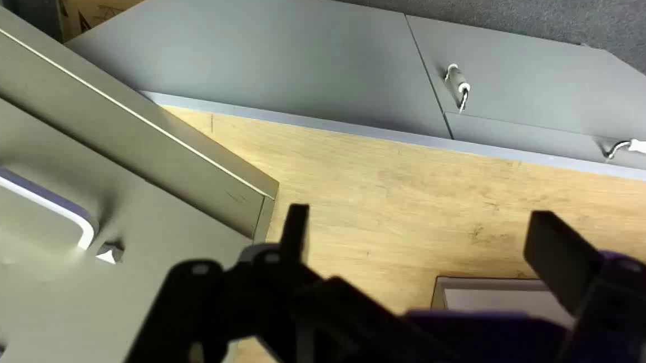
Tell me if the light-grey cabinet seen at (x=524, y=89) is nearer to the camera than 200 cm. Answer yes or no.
yes
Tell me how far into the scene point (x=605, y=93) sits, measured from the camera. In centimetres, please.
about 83.5 cm
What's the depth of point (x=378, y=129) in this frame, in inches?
about 20.7 in
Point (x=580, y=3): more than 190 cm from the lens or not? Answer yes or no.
no
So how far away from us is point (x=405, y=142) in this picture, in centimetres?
about 51.5 cm
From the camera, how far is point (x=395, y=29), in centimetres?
about 95.0 cm
